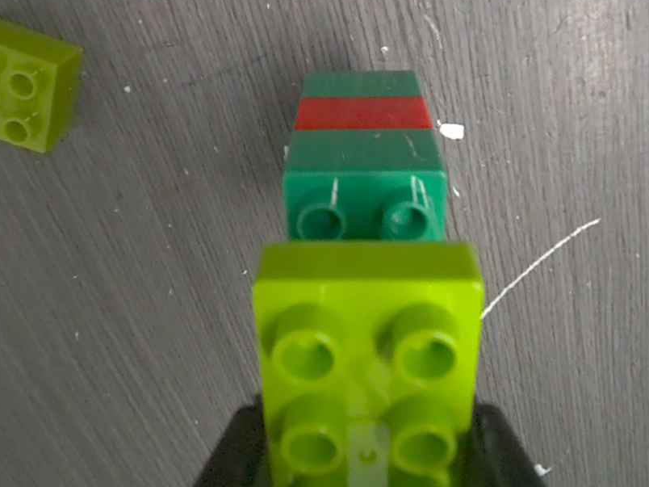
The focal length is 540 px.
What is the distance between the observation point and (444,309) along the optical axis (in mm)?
73

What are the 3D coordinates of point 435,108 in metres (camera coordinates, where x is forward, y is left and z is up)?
(0.191, -0.041, 0.047)

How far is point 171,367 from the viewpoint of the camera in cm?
26.4

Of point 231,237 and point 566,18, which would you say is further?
point 231,237

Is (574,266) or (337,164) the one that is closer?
(337,164)

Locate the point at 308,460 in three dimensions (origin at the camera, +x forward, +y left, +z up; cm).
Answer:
(8.4, 0.2, -2.8)

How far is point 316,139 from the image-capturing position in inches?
4.27

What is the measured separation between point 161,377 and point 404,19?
0.611 feet

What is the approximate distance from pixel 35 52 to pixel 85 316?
0.115 meters

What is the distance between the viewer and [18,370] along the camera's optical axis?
0.880 feet

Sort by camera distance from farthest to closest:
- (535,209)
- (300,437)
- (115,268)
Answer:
(115,268) → (535,209) → (300,437)

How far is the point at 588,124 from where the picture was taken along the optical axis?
19.2cm

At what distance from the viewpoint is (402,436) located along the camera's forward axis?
8.0 centimetres

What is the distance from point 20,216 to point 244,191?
9.0 cm

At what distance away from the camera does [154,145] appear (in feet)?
0.670

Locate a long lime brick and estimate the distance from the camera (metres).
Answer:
(369, 338), 0.077 metres

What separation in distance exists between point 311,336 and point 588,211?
176 millimetres

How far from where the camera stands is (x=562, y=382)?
0.261 metres
